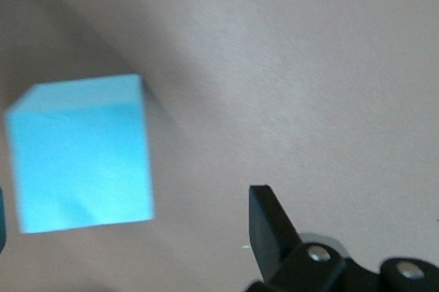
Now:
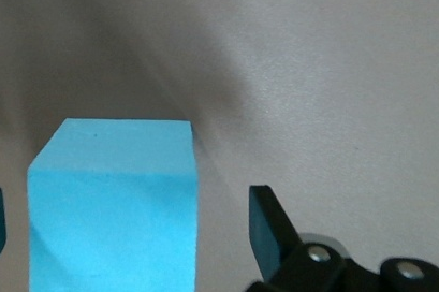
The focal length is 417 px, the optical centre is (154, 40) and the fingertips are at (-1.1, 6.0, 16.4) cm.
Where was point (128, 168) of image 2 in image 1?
[87, 105]
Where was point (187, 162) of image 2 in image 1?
[133, 96]
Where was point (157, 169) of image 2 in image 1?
[110, 101]
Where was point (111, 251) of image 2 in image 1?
[79, 171]
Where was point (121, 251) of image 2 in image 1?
[88, 170]
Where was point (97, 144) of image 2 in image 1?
[62, 96]
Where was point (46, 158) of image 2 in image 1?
[22, 108]
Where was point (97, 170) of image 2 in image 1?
[63, 108]
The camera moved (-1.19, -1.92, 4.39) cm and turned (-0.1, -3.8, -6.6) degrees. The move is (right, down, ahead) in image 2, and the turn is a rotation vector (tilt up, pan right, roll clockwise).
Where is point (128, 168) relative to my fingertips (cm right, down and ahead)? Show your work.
Same point in image 1: (87, 105)
Lens distortion: small
With the camera's turn undone = (87, 105) rotated by (0.1, 3.8, 6.6) degrees = (108, 97)
Parallax in y = 97 - 168 = -71 px
Pixels from centre = 97 - 40 = 57 px
Depth = (focal length · move down - pixels from centre · move ahead) / parallax = (417 · (-1.92) - 57 · 4.39) / (-71) = (-800.64 - 250.23) / (-71) = -1050.87 / (-71) = 14.8 cm
Right of the camera = (x - centre x) · depth / focal length = (128 - 154) · 14.8 / 417 = -0.9 cm
Down from the camera = (y - centre y) · depth / focal length = (168 - 40) · 14.8 / 417 = 4.5 cm
From the fingertips = (right, down, depth) - fingertips = (-0.9, 4.5, 14.8) - (-1.1, 6.0, 16.4) = (0.2, -1.5, -1.6) cm
Between the fingers? maybe
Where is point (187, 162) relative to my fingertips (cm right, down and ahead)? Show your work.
Same point in image 1: (133, 96)
Lens distortion: small
With the camera's turn undone = (133, 96) rotated by (0.1, 3.8, 6.6) degrees = (154, 94)
Parallax in y = 94 - 162 = -68 px
Pixels from centre = 94 - 40 = 54 px
Depth = (focal length · move down - pixels from centre · move ahead) / parallax = (417 · (-1.92) - 54 · 4.39) / (-68) = (-800.64 - 237.06) / (-68) = -1037.7 / (-68) = 15.3 cm
Right of the camera = (x - centre x) · depth / focal length = (187 - 154) · 15.3 / 417 = 1.2 cm
Down from the camera = (y - centre y) · depth / focal length = (162 - 40) · 15.3 / 417 = 4.5 cm
From the fingertips = (right, down, depth) - fingertips = (1.2, 4.5, 15.3) - (-1.1, 6.0, 16.4) = (2.3, -1.5, -1.1) cm
Between the fingers? maybe
